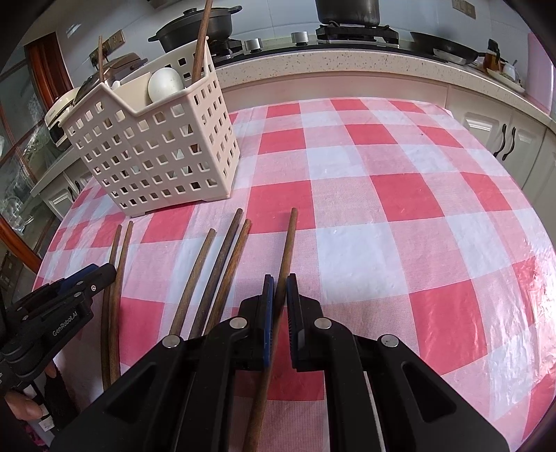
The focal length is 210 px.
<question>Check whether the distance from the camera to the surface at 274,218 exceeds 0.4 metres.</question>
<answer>No</answer>
